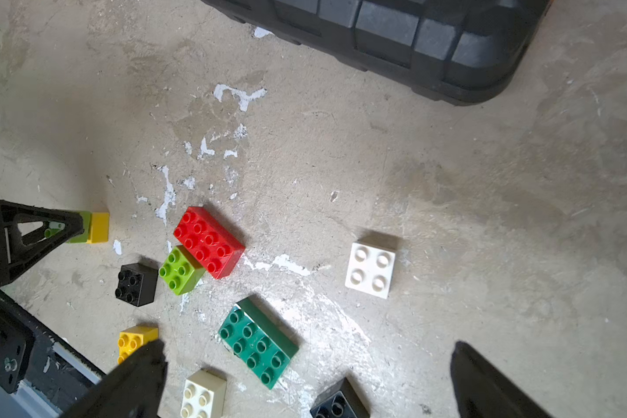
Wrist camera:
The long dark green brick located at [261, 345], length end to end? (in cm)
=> That's around 6.3 cm.
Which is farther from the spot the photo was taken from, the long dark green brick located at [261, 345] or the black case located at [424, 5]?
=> I'd go with the long dark green brick.
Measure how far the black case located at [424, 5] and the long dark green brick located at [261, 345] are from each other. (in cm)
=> My estimate is 25.0 cm.
